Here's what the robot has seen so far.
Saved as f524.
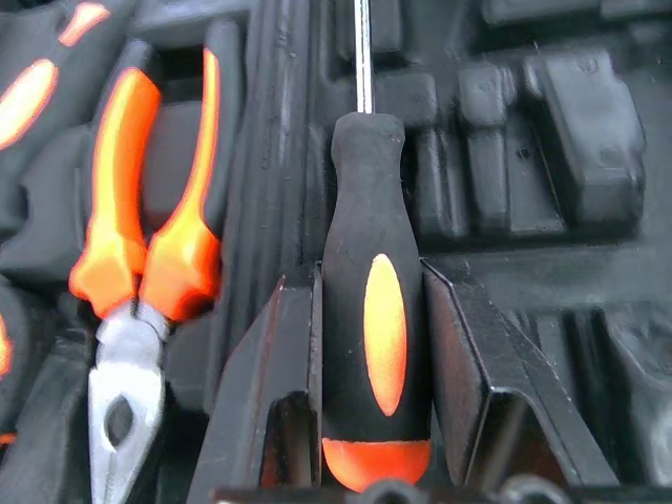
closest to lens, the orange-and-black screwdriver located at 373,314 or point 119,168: orange-and-black screwdriver located at 373,314
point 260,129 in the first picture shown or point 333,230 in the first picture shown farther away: point 260,129 in the first picture shown
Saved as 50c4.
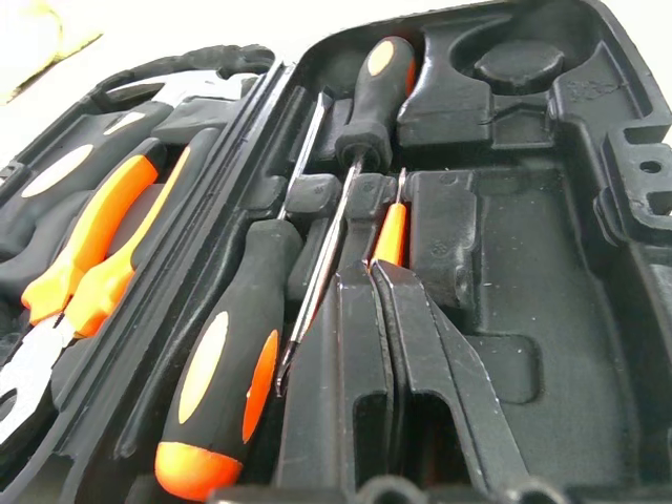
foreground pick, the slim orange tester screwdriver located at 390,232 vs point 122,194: slim orange tester screwdriver located at 390,232
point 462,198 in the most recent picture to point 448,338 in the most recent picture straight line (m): 0.070
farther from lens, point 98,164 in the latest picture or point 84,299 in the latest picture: point 98,164 in the latest picture
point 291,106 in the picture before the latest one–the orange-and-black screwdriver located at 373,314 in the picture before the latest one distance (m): 0.073
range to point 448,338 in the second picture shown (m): 0.067
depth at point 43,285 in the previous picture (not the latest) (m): 0.127
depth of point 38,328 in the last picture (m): 0.136
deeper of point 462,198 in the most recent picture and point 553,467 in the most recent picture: point 462,198 in the most recent picture
